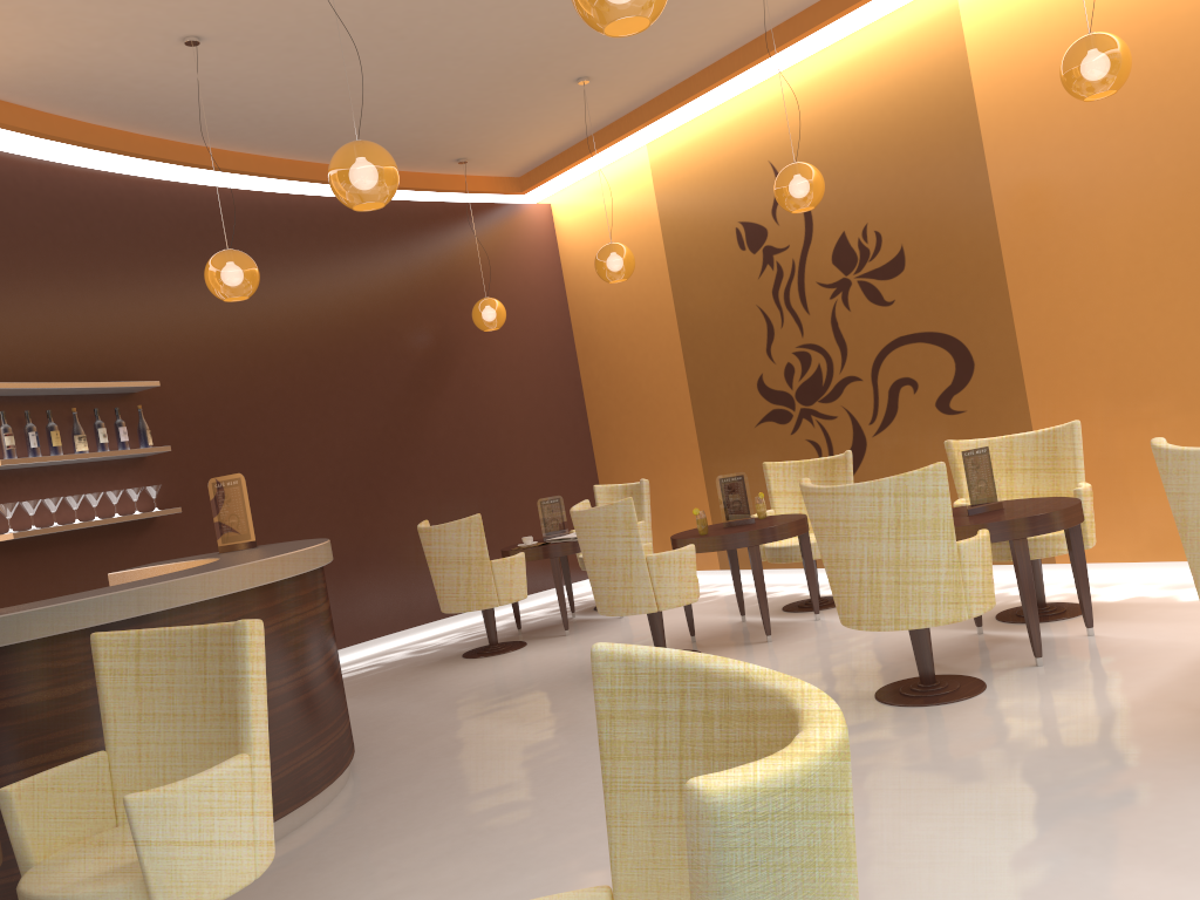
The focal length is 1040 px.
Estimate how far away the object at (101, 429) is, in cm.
671.7
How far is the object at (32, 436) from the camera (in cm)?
625.5
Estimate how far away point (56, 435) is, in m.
6.36
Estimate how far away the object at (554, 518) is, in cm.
814.1
